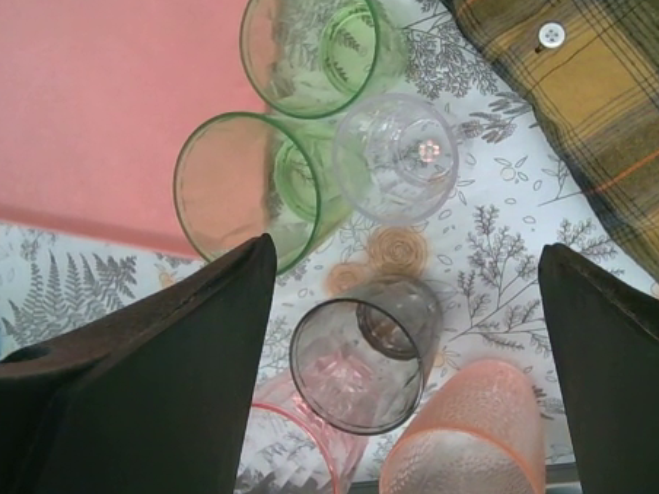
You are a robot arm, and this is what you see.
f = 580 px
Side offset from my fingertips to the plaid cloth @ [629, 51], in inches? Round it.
4 in right
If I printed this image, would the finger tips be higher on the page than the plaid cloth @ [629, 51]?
no
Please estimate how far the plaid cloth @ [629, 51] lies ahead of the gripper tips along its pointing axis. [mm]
139 mm
